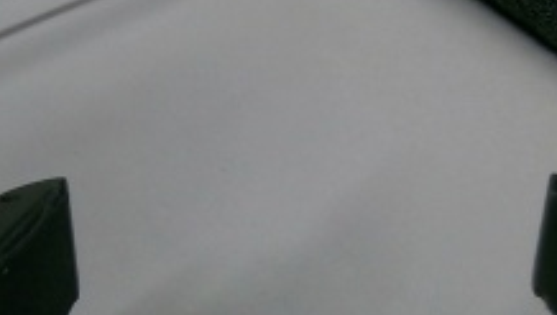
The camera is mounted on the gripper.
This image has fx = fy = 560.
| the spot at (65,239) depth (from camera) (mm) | 86 |
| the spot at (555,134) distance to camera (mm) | 178 |
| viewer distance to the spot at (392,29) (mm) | 196 |
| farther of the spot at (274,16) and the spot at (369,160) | spot at (274,16) |
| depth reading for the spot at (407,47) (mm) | 192 |
